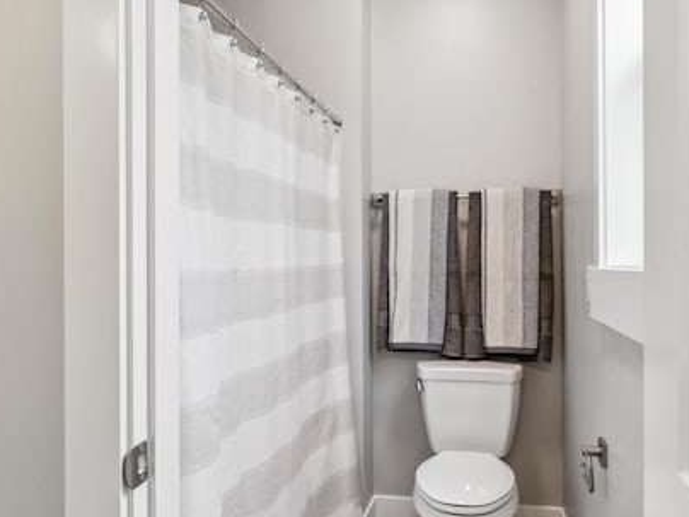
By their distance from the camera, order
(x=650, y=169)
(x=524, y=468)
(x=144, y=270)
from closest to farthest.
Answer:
(x=650, y=169) → (x=144, y=270) → (x=524, y=468)

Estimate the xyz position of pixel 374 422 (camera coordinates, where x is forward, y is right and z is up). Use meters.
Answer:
(2.34, 0.14, -0.75)

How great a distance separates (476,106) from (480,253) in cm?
65

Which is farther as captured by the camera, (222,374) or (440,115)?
(440,115)

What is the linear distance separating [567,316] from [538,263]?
25 cm

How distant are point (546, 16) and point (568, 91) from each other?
46cm

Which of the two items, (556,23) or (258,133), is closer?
(258,133)

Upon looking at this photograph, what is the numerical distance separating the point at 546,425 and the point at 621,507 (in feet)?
3.53

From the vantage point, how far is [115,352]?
0.71m

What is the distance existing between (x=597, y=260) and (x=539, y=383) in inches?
36.8

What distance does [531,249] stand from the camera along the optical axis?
6.95ft

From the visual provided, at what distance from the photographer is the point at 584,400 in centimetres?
162

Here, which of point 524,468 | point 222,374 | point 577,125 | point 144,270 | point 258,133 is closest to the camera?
point 144,270

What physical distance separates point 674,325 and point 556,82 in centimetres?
200

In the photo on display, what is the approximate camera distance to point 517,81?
7.44 feet

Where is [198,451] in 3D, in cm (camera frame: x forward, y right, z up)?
(110, -30, -41)

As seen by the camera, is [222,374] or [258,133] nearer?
[222,374]

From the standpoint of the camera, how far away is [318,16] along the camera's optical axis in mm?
2269

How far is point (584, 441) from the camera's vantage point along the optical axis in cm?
159

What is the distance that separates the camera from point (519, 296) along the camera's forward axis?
2.12 m

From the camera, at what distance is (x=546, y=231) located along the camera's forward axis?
7.02 feet

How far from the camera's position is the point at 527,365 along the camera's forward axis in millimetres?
2188

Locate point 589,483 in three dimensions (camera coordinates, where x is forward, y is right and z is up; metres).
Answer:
(1.37, 0.69, -0.63)
